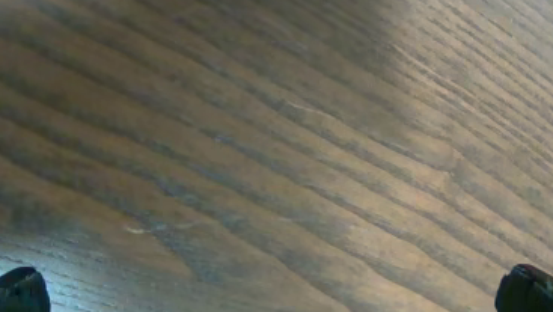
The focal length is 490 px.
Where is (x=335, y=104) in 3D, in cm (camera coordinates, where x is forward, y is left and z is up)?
(18.5, -2.2, 2.0)

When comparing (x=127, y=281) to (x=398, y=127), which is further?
(x=398, y=127)

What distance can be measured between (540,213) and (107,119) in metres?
0.20

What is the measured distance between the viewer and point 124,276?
16.0 cm

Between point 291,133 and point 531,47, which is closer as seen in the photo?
point 291,133

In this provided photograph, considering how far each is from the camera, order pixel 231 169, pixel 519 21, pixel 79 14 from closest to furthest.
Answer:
1. pixel 79 14
2. pixel 231 169
3. pixel 519 21

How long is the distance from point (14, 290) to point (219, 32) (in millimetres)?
106

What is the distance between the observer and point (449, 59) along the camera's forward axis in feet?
0.67

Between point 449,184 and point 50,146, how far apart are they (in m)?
0.16

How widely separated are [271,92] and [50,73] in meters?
0.07

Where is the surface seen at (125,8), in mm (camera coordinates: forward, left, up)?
(152, 48, 47)

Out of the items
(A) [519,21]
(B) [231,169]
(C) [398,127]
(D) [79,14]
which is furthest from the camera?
(A) [519,21]

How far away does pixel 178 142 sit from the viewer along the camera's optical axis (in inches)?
6.42

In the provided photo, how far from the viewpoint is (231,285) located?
0.574ft

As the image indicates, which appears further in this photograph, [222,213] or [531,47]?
[531,47]

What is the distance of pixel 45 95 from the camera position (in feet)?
0.48

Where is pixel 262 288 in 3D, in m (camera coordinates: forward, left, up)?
(0.180, 0.005, -0.047)

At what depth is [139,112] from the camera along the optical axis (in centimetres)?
15.7

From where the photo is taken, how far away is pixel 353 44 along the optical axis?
0.19 m

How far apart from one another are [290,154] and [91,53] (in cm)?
7.6

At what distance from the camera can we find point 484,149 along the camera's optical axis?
0.708 feet

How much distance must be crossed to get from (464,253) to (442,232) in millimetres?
16

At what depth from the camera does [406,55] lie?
7.70 inches
